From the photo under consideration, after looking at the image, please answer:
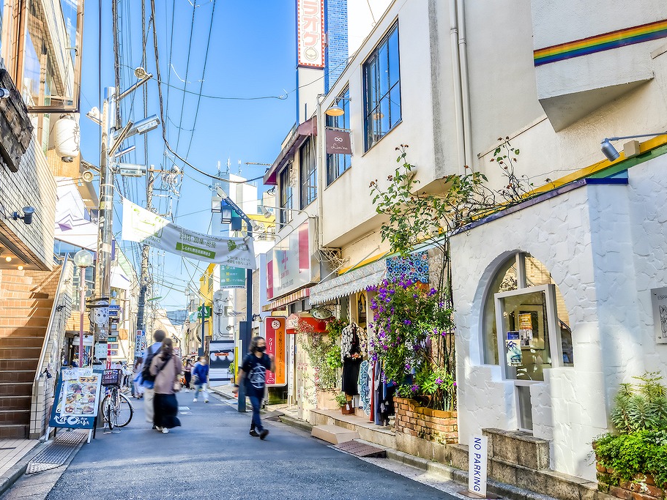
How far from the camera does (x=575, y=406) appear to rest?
6.85 meters

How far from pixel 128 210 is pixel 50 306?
12.3 feet

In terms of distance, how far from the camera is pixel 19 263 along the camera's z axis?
42.3 ft

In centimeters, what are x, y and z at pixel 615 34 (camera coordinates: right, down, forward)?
(349, -266, 781)

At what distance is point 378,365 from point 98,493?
6.51m

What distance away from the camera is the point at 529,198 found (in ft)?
26.5

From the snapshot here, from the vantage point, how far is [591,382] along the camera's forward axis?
663cm

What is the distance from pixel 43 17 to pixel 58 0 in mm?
2491

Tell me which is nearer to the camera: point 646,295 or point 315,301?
point 646,295

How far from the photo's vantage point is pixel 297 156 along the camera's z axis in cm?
2032

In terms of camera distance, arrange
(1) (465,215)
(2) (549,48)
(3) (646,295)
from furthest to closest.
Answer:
(1) (465,215) > (2) (549,48) > (3) (646,295)

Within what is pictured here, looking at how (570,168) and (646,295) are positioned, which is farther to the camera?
(570,168)

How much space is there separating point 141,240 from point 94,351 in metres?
5.08

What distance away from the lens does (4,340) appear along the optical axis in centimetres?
1458

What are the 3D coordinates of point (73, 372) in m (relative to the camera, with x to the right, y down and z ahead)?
(-5.20, 2.46, 12.61)

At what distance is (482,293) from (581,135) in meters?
2.55

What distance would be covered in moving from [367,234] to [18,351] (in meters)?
8.41

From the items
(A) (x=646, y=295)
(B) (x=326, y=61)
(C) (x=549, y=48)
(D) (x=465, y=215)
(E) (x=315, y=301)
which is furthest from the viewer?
(B) (x=326, y=61)

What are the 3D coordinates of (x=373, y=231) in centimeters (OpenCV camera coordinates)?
(92, -42, 1461)

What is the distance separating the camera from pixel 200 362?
2686cm

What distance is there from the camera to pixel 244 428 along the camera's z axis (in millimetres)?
14494

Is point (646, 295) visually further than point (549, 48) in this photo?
No

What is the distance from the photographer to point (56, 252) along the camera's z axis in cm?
3283
